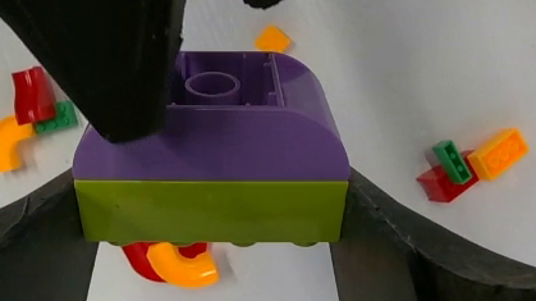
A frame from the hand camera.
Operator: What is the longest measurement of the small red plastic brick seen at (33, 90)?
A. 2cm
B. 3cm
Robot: B
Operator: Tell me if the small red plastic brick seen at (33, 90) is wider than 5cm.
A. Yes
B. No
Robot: B
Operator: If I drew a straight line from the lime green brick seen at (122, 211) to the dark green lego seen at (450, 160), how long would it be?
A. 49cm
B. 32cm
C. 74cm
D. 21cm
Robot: D
